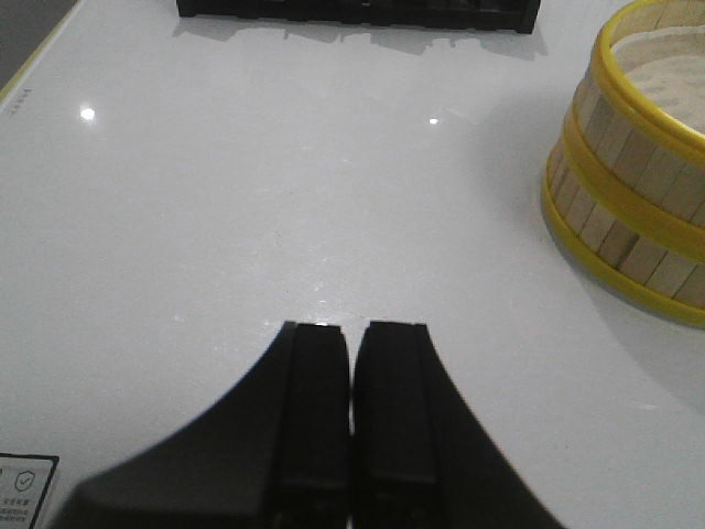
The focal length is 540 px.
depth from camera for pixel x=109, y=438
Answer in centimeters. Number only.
30.3

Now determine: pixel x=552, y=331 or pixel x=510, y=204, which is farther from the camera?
pixel x=510, y=204

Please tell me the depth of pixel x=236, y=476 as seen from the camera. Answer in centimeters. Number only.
6.7

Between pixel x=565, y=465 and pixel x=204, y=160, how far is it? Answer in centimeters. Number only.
35.1

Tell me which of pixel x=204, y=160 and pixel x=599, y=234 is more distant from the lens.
pixel x=204, y=160

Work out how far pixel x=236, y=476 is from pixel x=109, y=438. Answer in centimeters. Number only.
27.8

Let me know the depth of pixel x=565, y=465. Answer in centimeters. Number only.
30.1

